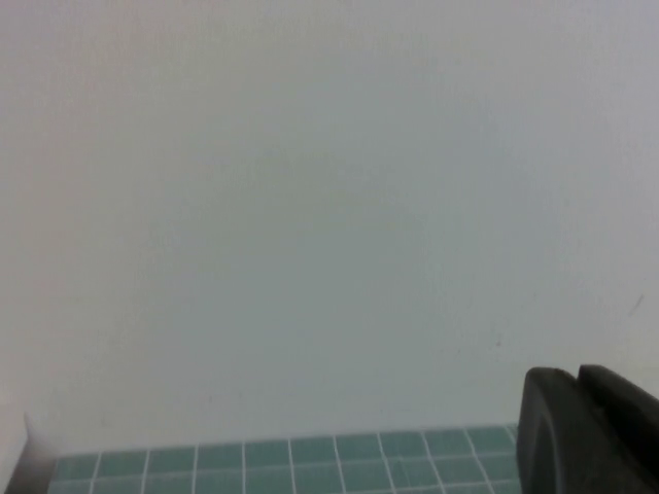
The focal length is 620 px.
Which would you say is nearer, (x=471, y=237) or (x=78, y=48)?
(x=78, y=48)

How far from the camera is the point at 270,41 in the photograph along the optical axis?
49.5 centimetres

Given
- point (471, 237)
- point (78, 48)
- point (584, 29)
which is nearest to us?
point (78, 48)

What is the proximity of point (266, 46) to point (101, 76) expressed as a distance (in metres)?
0.129

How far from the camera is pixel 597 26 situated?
531 mm

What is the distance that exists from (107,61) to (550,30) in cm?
35.8

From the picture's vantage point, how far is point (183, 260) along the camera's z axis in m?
0.566

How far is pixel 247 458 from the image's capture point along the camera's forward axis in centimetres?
65.0

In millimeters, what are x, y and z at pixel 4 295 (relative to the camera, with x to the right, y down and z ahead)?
(-290, 37, 558)

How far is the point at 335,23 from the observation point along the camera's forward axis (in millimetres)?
496

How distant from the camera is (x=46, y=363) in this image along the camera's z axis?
1.953ft

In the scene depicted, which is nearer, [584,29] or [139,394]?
[584,29]

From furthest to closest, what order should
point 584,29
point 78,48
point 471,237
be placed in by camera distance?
point 471,237 > point 584,29 > point 78,48

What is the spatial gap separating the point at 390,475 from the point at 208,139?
14.83 inches

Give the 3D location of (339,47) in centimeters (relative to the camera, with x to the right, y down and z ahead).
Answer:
(0.6, -16.5, 50.4)

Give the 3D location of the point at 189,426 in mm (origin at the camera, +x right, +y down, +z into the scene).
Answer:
(-147, 179, 651)

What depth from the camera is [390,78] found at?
521 millimetres

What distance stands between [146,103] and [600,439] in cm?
47.7

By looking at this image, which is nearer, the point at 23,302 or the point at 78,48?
the point at 78,48

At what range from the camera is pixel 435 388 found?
678 mm

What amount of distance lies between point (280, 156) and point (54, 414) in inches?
13.53

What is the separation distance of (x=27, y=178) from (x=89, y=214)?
55 millimetres

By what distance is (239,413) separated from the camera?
0.653 meters
